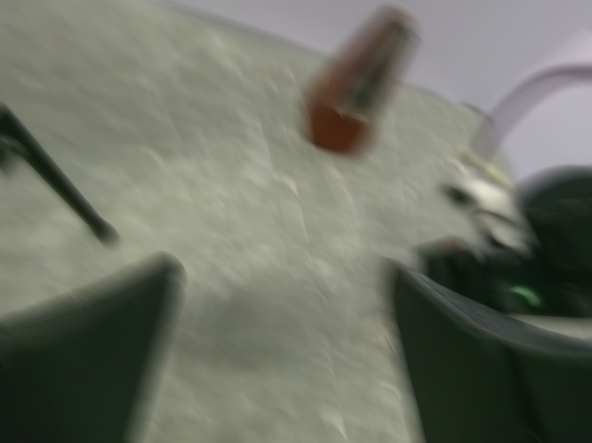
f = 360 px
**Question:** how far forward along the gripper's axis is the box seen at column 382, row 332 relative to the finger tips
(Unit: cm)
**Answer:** 10.5 centimetres

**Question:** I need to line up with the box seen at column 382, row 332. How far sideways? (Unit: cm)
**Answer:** Right by 11.6 centimetres

